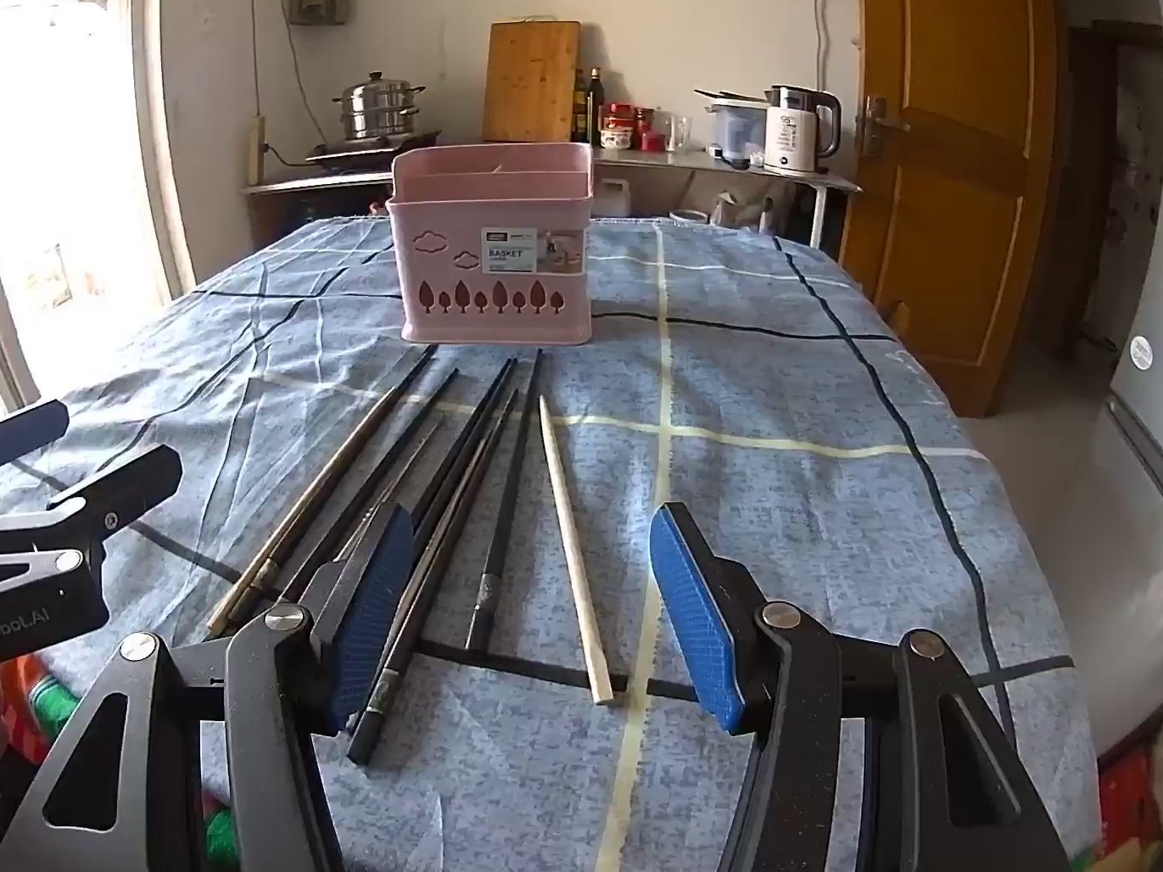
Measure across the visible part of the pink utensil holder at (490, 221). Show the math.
Real size ~ 13.7 cm
Opposite edges: (395, 244), (585, 244)
Apparent size = 585 - 395 = 190 px
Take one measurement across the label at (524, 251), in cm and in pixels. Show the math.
Real size ~ 7.1 cm
Opposite edges: (481, 250), (583, 253)
Apparent size = sqrt((583 - 481)**2 + (253 - 250)**2) = 102 px
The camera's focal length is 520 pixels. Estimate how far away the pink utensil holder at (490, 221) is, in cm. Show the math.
Depth = focal length * real size / apparent size = 520 * 13.7 / 190 = 37.5 cm
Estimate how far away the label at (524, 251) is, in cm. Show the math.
Depth = focal length * real size / apparent size = 520 * 7.1 / 102 = 36.2 cm
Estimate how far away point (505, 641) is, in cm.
18.0
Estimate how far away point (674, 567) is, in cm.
9.9
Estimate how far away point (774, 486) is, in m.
0.244
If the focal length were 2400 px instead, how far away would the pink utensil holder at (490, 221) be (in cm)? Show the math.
Depth = focal length * real size / apparent size = 2400 * 13.7 / 190 = 173.1 cm
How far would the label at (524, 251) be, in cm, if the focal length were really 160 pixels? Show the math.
Depth = focal length * real size / apparent size = 160 * 7.1 / 102 = 11.1 cm
